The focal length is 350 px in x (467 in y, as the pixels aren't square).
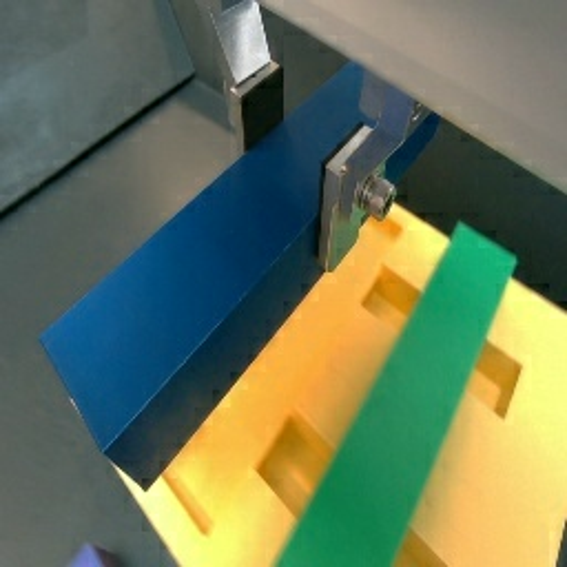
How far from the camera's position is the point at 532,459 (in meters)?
0.179

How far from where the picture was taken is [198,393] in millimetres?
110

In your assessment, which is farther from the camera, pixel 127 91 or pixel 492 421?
pixel 127 91

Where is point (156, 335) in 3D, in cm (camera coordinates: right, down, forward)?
(-3.6, 1.2, 10.2)

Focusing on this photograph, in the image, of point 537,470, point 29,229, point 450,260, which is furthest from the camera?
point 29,229

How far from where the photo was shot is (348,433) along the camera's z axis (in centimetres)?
16.2

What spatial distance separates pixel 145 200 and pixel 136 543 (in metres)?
0.237

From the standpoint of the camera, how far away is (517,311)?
0.223m

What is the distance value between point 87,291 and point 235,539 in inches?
8.57

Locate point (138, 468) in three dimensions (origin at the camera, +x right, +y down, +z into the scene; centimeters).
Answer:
(-4.1, 4.1, 10.2)

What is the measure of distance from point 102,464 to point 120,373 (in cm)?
17.1

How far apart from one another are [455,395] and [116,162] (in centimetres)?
37.0

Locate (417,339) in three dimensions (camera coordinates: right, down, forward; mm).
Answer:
(75, 23, 184)

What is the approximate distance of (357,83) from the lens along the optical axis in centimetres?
15.6

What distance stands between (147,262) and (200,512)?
0.374 feet

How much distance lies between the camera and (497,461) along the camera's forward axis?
0.586 feet

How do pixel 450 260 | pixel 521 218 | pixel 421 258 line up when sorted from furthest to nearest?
pixel 521 218
pixel 421 258
pixel 450 260

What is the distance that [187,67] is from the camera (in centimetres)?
45.1

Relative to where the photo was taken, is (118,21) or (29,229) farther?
(118,21)

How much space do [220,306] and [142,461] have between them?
0.042 metres

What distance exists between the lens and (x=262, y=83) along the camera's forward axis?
0.133 meters

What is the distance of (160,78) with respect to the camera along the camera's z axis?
433 mm

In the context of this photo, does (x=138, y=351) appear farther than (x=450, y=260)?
No
